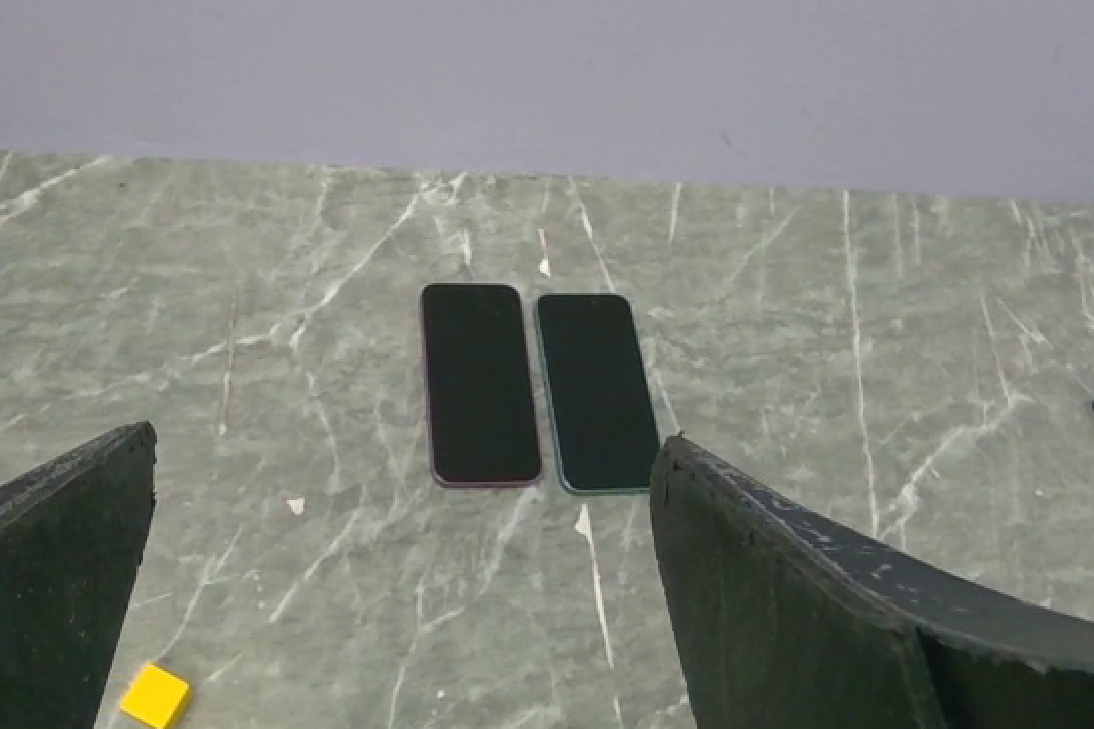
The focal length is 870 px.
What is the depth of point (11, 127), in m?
0.611
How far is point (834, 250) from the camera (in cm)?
69.0
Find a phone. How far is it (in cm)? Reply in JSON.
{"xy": [484, 432], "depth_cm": 55.6}
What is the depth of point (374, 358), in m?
0.579
